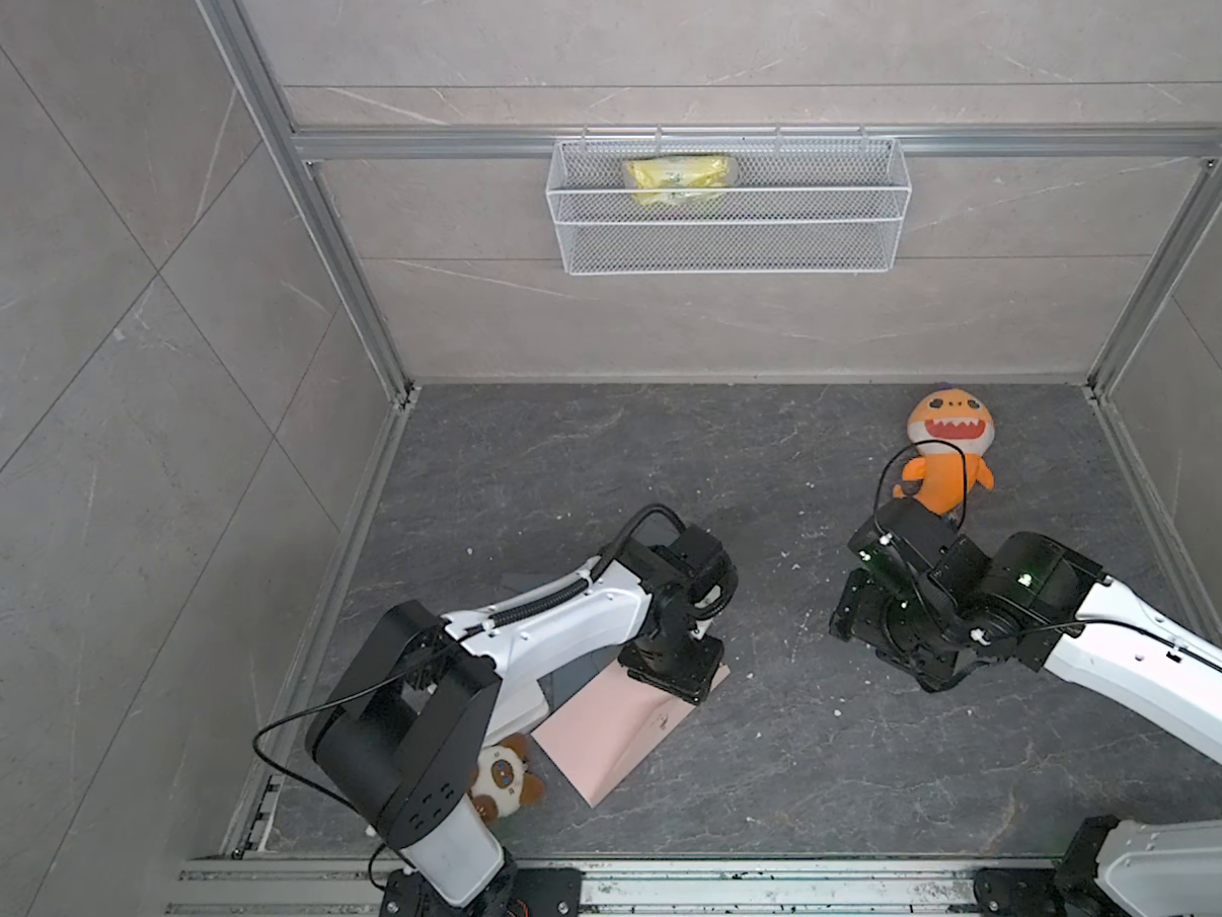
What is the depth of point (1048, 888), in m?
0.75
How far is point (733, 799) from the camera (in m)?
0.82
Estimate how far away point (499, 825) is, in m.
0.80
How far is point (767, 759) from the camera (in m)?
0.85
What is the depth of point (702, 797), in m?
0.82
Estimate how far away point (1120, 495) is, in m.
1.10
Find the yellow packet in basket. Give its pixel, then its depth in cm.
(682, 182), 85.3 cm
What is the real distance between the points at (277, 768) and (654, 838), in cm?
45.1
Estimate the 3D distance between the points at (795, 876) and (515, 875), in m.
0.30
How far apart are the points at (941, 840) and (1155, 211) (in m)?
0.87
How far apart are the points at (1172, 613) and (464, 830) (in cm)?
89.5
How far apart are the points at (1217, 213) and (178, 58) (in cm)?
128.3
